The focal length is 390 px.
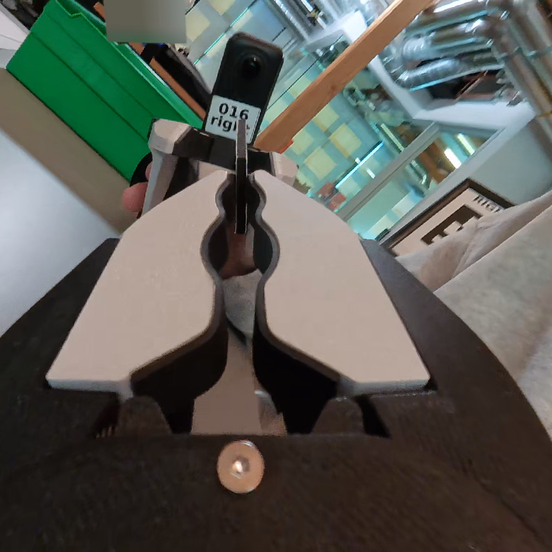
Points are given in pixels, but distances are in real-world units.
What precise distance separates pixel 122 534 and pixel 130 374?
23 millimetres

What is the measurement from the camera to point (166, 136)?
167 millimetres

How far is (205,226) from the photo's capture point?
0.315 feet

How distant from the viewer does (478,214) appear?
97.0 centimetres

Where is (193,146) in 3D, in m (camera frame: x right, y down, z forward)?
(-0.043, -0.068, 0.191)

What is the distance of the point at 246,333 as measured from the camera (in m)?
0.394

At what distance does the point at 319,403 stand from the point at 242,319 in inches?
12.26

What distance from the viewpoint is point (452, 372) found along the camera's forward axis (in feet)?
0.236

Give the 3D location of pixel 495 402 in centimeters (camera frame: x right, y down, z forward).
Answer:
(3.4, 1.8, 6.9)

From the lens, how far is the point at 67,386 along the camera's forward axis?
0.216 feet

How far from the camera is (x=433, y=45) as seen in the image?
291.5cm

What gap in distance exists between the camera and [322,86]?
2.765 m

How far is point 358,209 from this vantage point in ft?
13.951

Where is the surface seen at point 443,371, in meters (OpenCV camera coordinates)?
(0.027, 0.015, 0.072)
